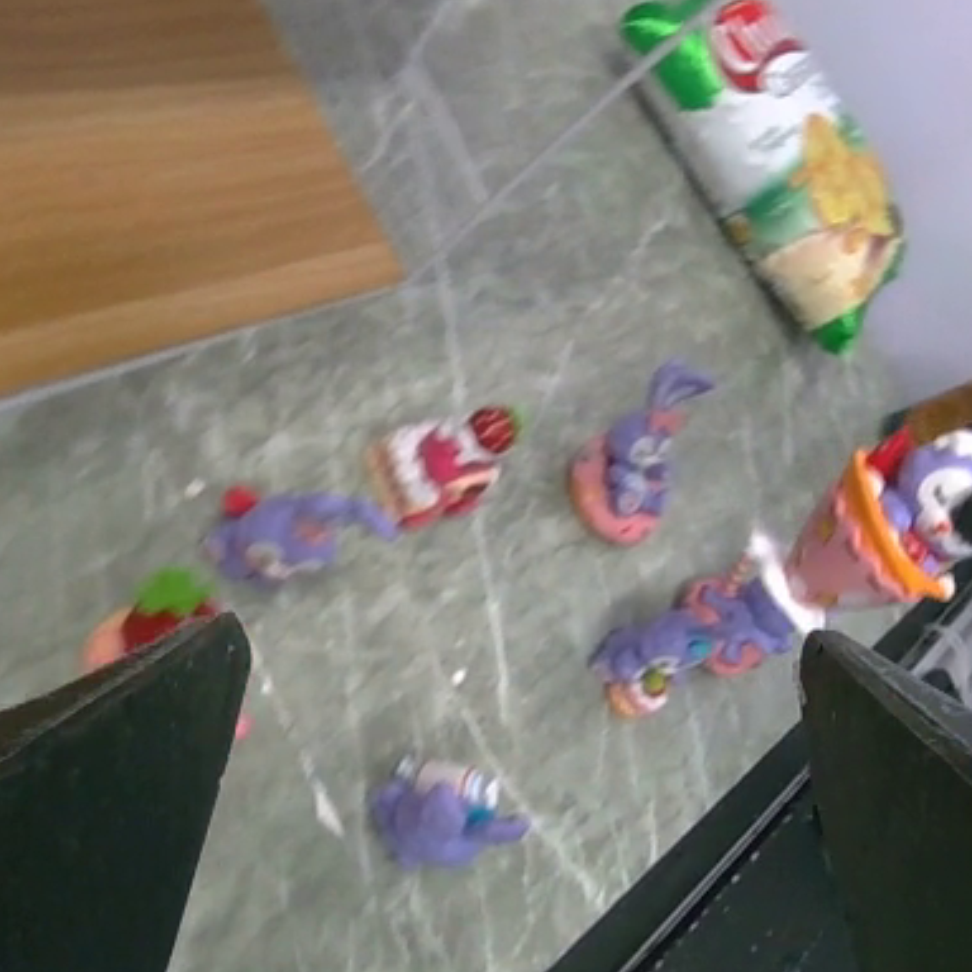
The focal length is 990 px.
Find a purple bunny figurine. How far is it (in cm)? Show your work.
Location: (618, 472)
Opposite edges: (598, 534), (669, 361)
Span in pixels = √((669 − 598)² + (534 − 361)²) = 187 px
Real span ≈ 9.7 cm
Depth = focal length × real span ÷ span in pixels = 990 × 9.7 ÷ 187 = 51.4 cm
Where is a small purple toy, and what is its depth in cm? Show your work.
Location: (264, 540)
Opposite edges: (297, 572), (303, 494)
Span in pixels = √((303 − 297)² + (572 − 494)²) = 78 px
Real span ≈ 2.9 cm
Depth = focal length × real span ÷ span in pixels = 990 × 2.9 ÷ 78 = 36.8 cm
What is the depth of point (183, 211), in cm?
41.5
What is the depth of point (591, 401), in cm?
56.5
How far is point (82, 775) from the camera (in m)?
0.101
